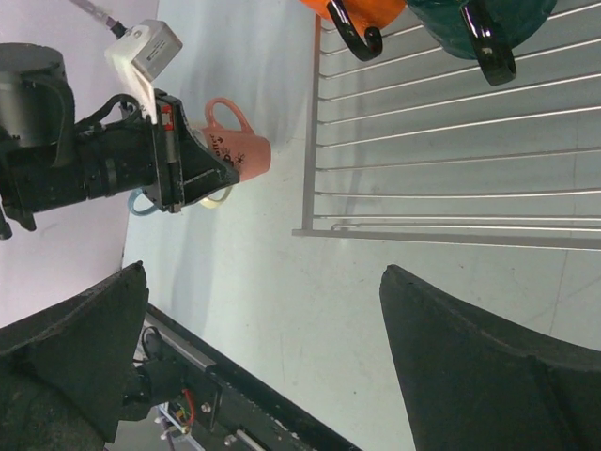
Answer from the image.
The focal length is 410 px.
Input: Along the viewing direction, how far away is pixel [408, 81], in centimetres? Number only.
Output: 40.3
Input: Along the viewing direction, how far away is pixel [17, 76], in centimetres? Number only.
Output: 23.4
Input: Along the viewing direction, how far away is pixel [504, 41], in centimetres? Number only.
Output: 26.7
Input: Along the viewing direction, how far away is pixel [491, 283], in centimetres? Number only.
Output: 35.6
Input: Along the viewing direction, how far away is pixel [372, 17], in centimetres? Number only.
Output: 35.4
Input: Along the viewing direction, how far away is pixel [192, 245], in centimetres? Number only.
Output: 62.2
